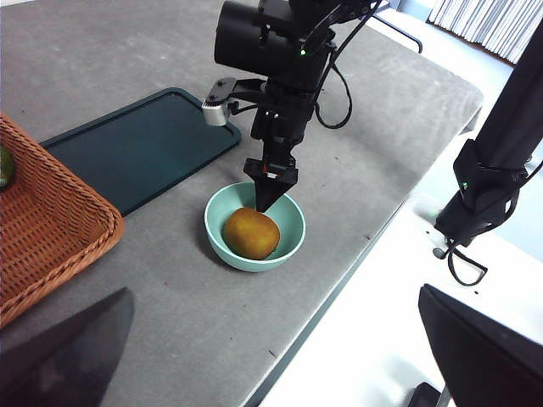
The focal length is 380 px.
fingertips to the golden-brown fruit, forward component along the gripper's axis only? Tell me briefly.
31.4 cm from the fingertips.
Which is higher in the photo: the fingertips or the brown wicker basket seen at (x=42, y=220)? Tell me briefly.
The brown wicker basket seen at (x=42, y=220) is higher in the photo.
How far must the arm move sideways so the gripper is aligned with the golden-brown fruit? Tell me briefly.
3.3 cm left, approximately.
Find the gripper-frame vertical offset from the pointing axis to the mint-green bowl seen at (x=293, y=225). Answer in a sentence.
For the arm to point straight at the mint-green bowl seen at (x=293, y=225), its up/down shift in the gripper's own frame is 12.8 cm down.
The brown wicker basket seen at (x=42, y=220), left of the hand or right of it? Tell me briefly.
From what I can see, left.
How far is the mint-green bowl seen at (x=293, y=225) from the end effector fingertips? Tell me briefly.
Close to 37.2 cm.
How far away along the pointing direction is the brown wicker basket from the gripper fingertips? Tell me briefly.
30.1 cm in the pointing direction.
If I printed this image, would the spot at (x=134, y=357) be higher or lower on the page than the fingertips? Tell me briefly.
In the image, the spot at (x=134, y=357) appears lower than the fingertips.
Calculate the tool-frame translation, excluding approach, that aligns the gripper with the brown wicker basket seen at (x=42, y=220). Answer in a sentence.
The gripper should go 26.9 cm left and 10.1 cm down.
